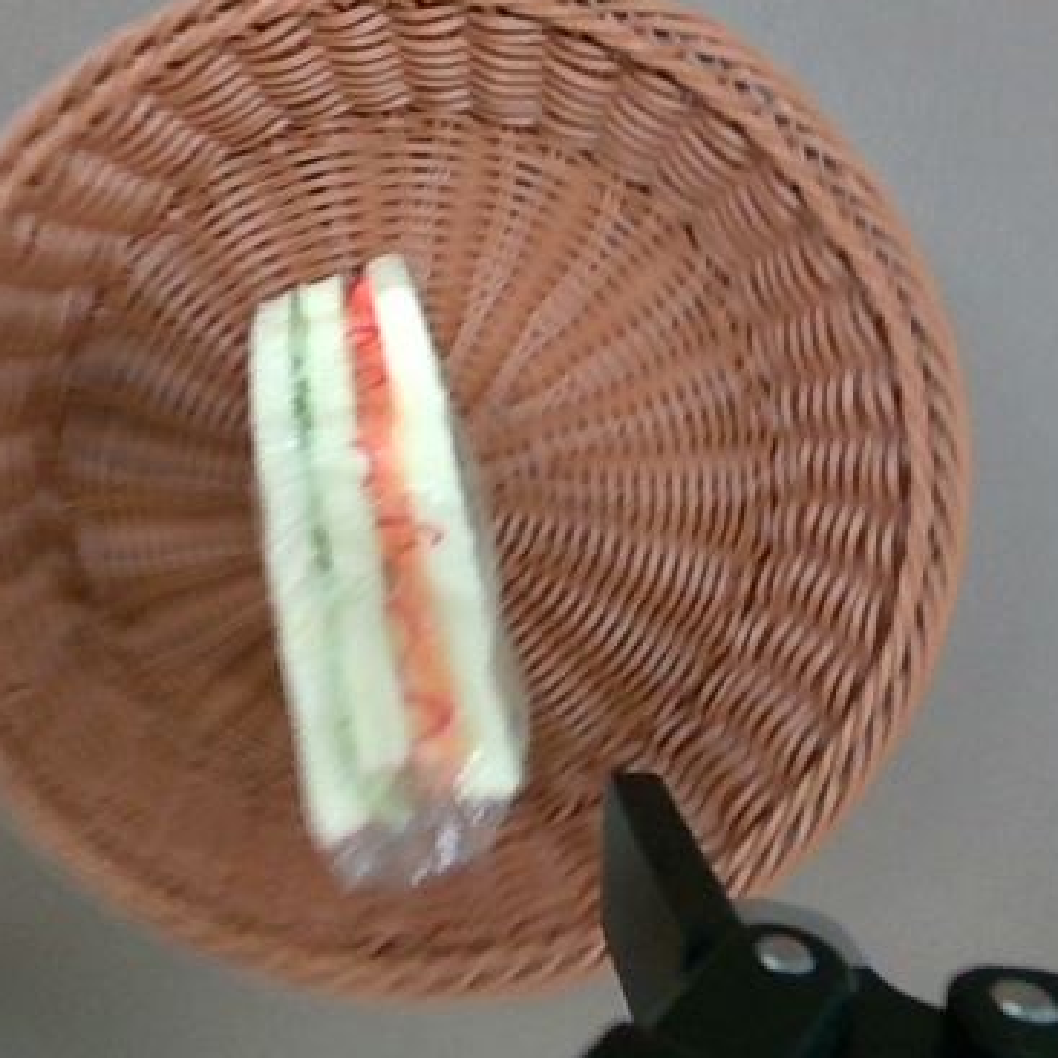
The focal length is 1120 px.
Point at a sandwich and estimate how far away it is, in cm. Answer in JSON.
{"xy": [376, 557], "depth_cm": 25.9}
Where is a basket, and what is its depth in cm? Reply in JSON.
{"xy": [733, 304], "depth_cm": 32.5}
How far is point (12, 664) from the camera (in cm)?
33.3
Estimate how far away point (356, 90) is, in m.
0.315
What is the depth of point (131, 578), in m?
0.353
